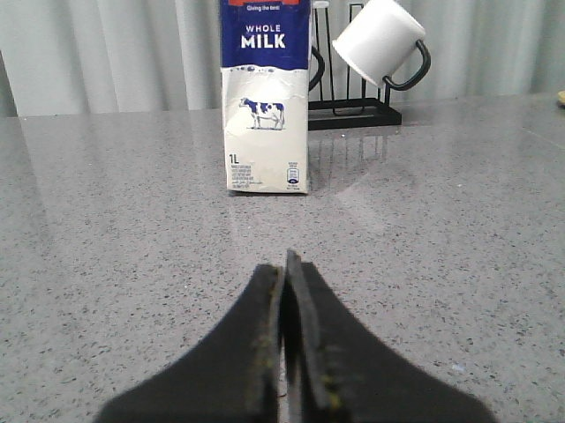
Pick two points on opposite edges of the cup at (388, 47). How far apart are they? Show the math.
Physical size ≈ 11.4 cm
Endpoints: (355, 17), (422, 78)
Size in pixels = sqrt((422 - 355)^2 + (78 - 17)^2) = 91 px
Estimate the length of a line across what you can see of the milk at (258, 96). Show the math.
Physical size ≈ 7.0 cm
Endpoints: (222, 96), (307, 96)
Size in pixels = 307 - 222 = 85 px
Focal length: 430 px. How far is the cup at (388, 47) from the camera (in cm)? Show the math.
Depth = focal length * physical size / size in pixels = 430 * 11.4 / 91 = 53.9 cm
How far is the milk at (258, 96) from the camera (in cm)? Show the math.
Depth = focal length * physical size / size in pixels = 430 * 7.0 / 85 = 35.4 cm
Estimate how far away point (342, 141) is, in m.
0.55
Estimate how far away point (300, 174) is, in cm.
38.2
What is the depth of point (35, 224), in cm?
36.1
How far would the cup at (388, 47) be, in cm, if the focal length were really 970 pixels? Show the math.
Depth = focal length * physical size / size in pixels = 970 * 11.4 / 91 = 121.5 cm
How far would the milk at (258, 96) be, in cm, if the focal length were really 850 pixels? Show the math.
Depth = focal length * physical size / size in pixels = 850 * 7.0 / 85 = 70.0 cm
